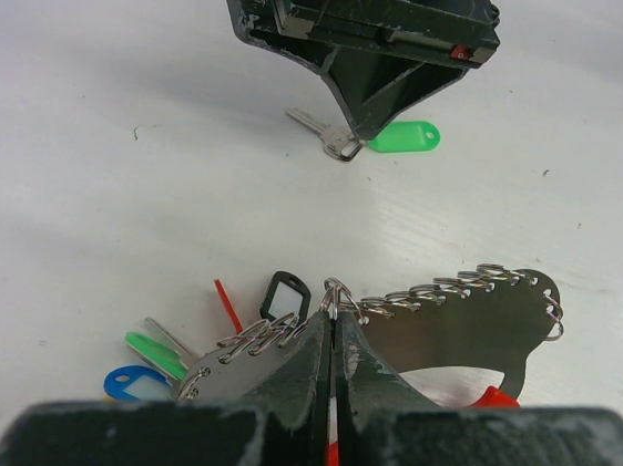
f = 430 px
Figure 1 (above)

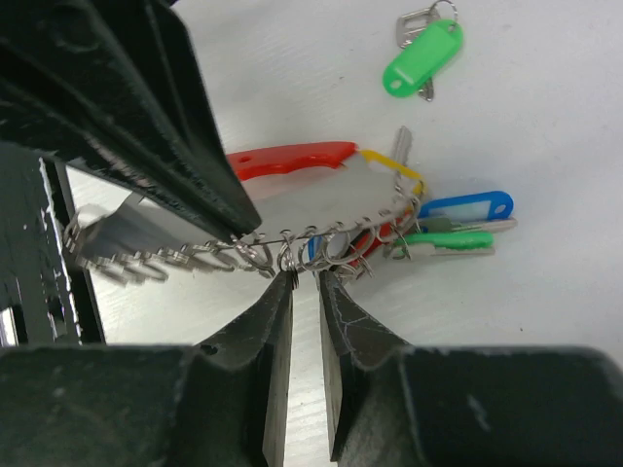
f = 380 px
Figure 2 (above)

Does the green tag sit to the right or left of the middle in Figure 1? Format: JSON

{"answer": "left"}

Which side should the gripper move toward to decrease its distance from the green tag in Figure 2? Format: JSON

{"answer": "right"}

